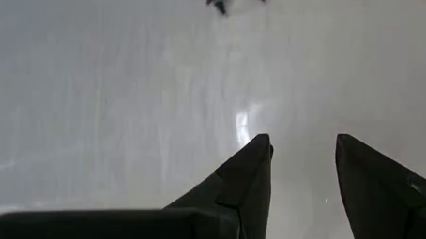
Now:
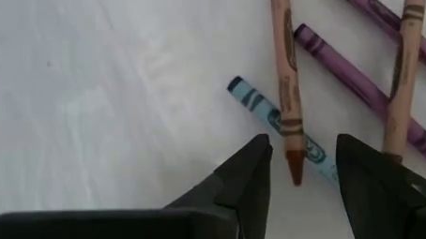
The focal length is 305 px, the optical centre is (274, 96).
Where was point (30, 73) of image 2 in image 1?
out of view
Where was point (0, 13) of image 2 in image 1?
out of view
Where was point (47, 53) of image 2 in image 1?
out of view
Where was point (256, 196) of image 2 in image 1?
on the gripper
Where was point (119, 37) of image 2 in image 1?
out of view
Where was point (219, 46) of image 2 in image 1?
out of view
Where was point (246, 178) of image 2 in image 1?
on the gripper
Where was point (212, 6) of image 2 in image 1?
out of view
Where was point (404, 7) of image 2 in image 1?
out of view
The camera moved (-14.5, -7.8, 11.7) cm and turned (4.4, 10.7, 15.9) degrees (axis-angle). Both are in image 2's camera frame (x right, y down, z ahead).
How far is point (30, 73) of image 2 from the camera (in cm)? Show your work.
Match in image 1: out of view, so can't triangulate
Estimated depth ≈ 13.9 cm
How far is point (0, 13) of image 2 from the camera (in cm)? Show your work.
Match in image 1: out of view, so can't triangulate
Estimated depth ≈ 14.3 cm
